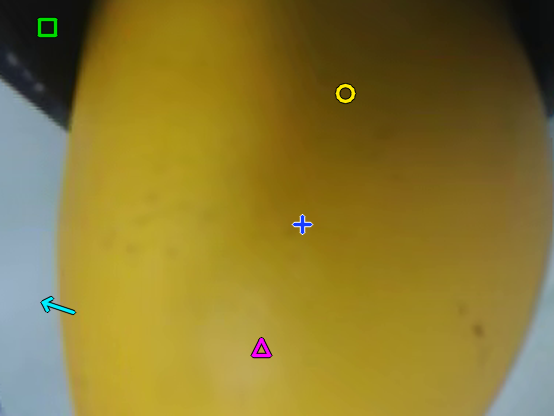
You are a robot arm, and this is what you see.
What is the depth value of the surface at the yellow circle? 0.076 m
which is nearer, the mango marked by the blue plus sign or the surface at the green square the mango marked by the blue plus sign
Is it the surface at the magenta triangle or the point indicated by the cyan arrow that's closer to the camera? the surface at the magenta triangle
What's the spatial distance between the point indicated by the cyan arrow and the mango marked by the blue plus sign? 0.186 m
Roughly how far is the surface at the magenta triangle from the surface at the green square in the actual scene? 0.053 m
